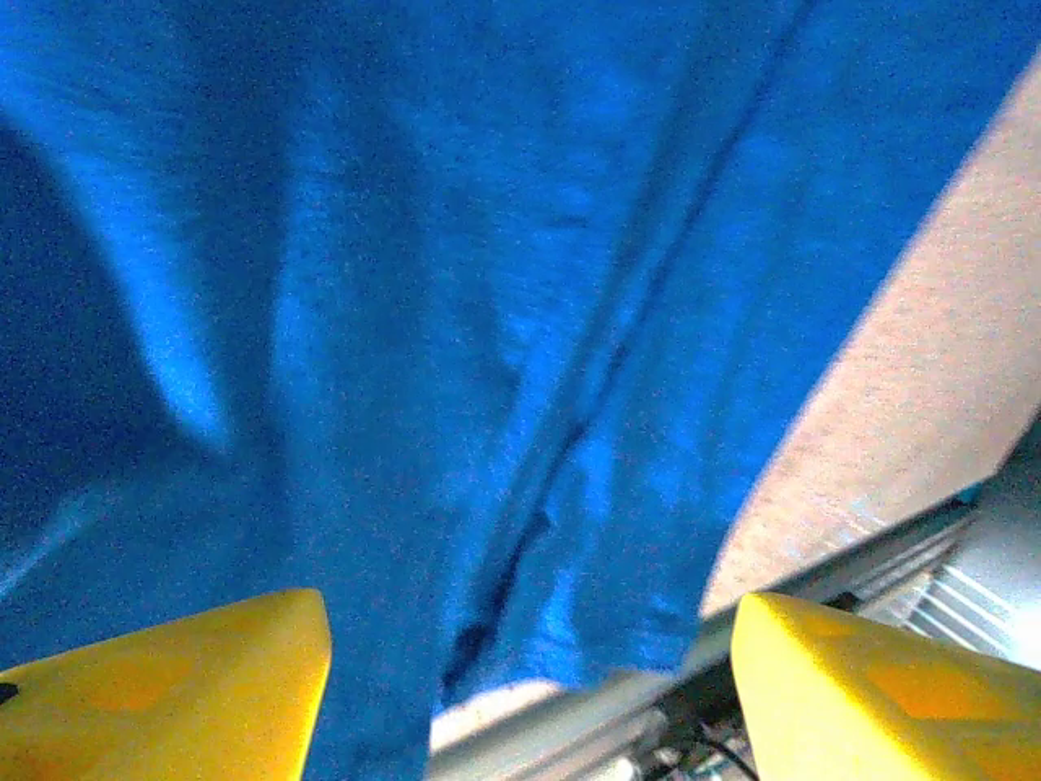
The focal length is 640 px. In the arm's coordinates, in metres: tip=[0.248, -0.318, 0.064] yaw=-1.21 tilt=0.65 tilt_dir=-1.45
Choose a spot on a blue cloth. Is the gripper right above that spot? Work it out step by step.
Blue cloth: at (435, 313)
Where the gripper would land: (382, 445)
Error right in the picture ≈ 0.015 m
Error up in the picture ≈ 0.024 m
Picture right, in the arm's axes = (cos(yaw), sin(yaw)) = (cos(-1.21), sin(-1.21)) = (0.353, -0.936)
Picture up, in the arm's axes = (-sin(yaw), cos(yaw)) = (0.936, 0.353)
Move = error right * picture right + error up * picture up = 0.015 * (0.353, -0.936) + 0.024 * (0.936, 0.353) = (0.028, -0.006) m
Target = tip + move = (0.248, -0.318) + (0.028, -0.006) = (0.276, -0.324) m
Distance to move = sqrt(0.028^2 + (-0.006)^2) = 0.029 m
Lined up (within 0.02 m)? 0.029 >= 0.02, so no
